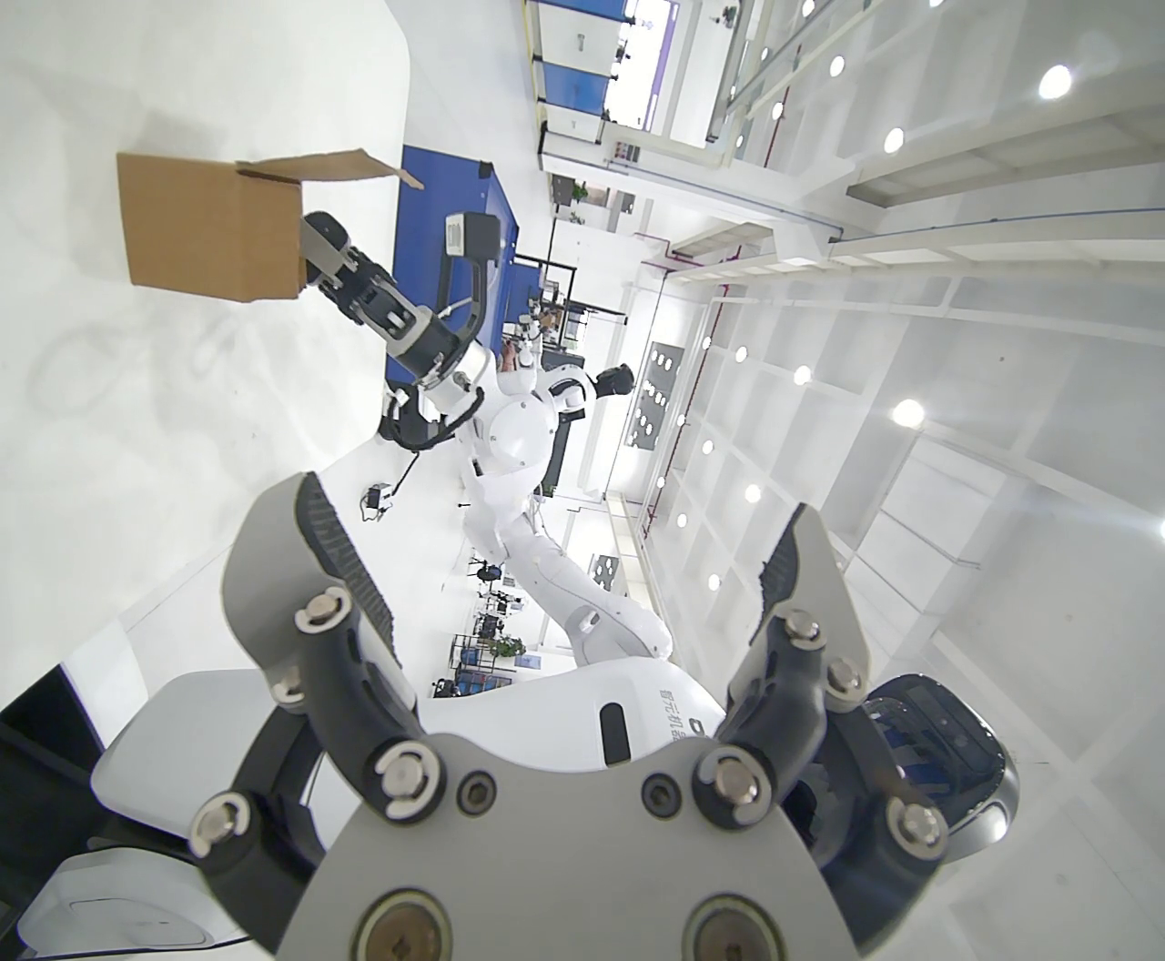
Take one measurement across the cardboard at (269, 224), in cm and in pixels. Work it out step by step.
True size ≈ 8.5 cm
Endpoints: (269, 159), (271, 299)
Apparent size = √((271 − 269)² + (299 − 159)²) = 140 px
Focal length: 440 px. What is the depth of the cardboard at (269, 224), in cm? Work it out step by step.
Depth = focal length × true size / apparent size = 440 × 8.5 / 140 = 26.7 cm
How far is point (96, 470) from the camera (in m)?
0.272
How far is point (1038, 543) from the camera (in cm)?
327.7
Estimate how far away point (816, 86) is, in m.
5.135
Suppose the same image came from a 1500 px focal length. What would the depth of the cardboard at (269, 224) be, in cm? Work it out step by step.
Depth = focal length × true size / apparent size = 1500 × 8.5 / 140 = 91.1 cm
